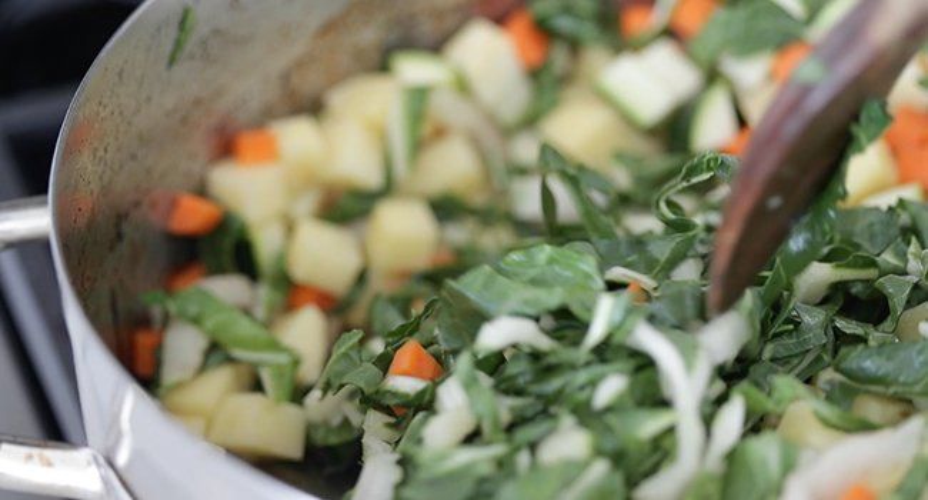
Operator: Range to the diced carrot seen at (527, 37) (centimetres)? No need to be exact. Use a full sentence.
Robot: The depth of the diced carrot seen at (527, 37) is 40 centimeters.
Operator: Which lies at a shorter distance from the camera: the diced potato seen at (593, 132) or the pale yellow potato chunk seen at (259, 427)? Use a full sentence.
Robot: In this photo, of the diced potato seen at (593, 132) and the pale yellow potato chunk seen at (259, 427), the one closer to the camera is the pale yellow potato chunk.
